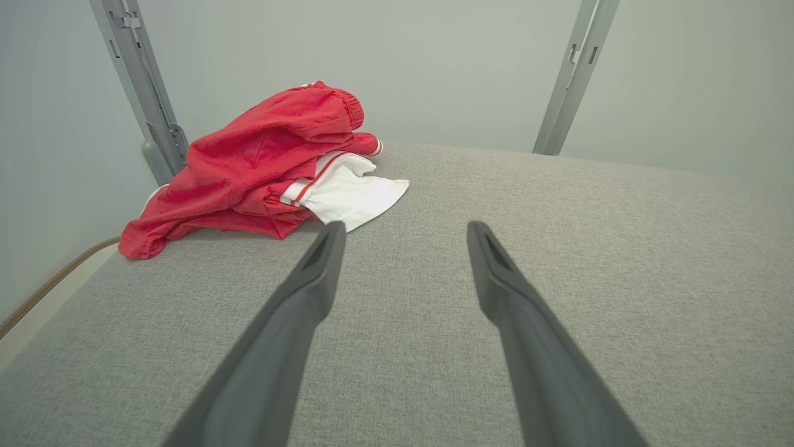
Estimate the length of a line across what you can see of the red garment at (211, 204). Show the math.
Actual size ≈ 26.9 cm
Endpoints: (125, 255), (363, 117)
Apparent size = √((363 − 125)² + (255 − 117)²) = 275 px
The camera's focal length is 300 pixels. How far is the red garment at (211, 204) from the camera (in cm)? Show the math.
Distance from the camera = focal length × actual size ÷ apparent size = 300 × 26.9 ÷ 275 = 29.3 cm
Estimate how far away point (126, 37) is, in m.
0.620
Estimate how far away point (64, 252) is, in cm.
50.4
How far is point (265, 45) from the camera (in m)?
0.693
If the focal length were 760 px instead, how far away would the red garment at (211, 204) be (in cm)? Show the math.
Distance from the camera = focal length × actual size ÷ apparent size = 760 × 26.9 ÷ 275 = 74.3 cm
